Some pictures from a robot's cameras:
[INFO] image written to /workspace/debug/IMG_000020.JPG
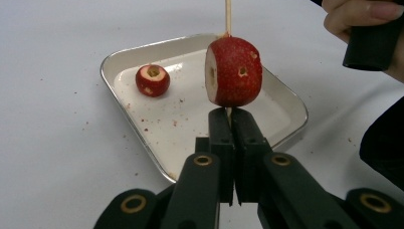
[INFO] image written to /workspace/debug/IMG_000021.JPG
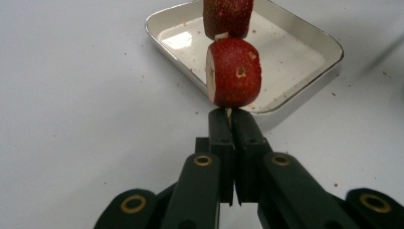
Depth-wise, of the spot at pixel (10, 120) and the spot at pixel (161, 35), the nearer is the spot at pixel (10, 120).
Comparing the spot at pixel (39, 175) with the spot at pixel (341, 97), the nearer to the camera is the spot at pixel (39, 175).
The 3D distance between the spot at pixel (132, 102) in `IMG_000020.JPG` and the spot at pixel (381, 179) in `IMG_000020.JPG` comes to 9.0 in.
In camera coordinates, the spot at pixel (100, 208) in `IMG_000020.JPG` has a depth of 5.2 in.
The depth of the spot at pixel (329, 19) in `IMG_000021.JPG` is 10.9 in.
